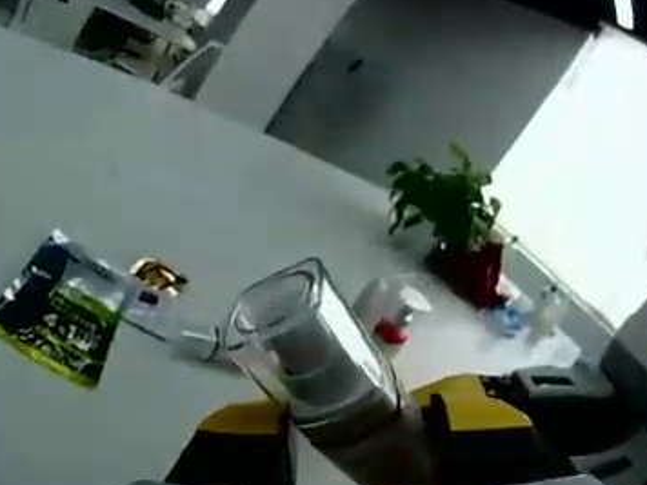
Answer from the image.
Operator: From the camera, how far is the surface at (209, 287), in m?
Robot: Somewhere near 0.474 m.
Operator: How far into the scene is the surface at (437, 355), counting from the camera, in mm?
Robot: Roughly 683 mm.
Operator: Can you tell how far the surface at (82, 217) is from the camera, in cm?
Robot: It's roughly 41.5 cm from the lens.
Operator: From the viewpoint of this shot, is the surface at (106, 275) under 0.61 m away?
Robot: Yep.
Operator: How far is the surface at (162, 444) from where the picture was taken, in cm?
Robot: Its depth is about 26.4 cm.
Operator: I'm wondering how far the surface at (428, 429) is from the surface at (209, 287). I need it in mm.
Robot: Best guess: 412 mm.
